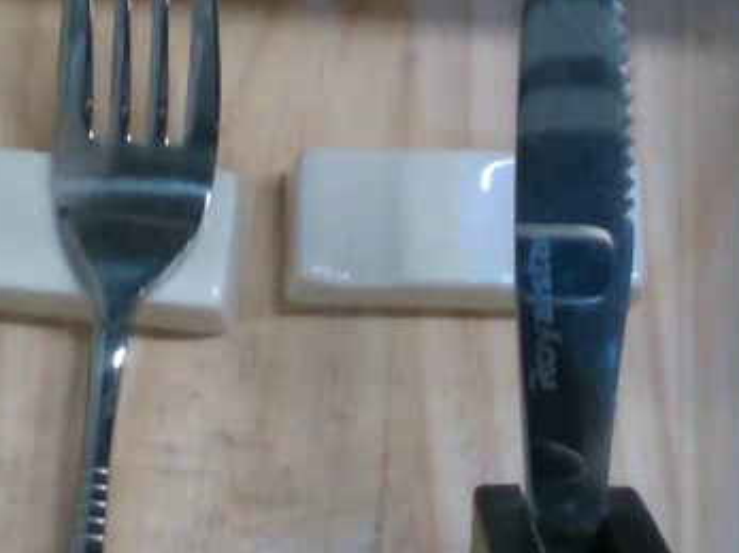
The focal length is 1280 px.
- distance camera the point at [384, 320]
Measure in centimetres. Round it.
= 28
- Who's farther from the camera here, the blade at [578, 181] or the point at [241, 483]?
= point at [241, 483]
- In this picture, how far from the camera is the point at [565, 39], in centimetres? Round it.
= 17
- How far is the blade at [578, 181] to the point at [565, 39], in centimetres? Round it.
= 2
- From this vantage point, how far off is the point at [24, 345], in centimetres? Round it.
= 27
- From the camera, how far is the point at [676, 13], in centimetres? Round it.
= 32
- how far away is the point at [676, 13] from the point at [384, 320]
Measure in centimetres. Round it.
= 11
